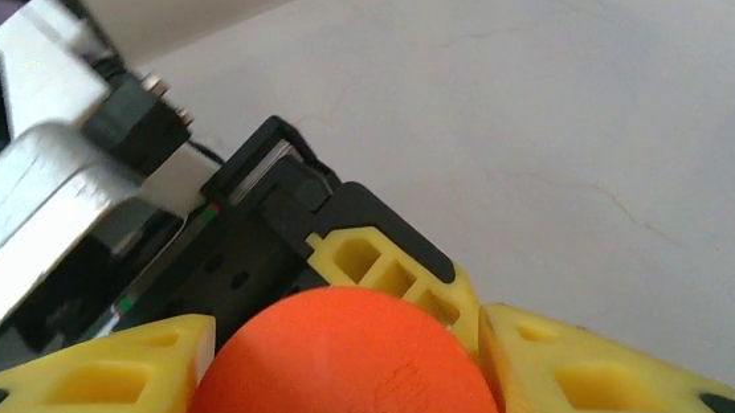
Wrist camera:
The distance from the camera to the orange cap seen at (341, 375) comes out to 71mm.
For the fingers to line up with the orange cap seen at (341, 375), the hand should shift 1mm to the left.
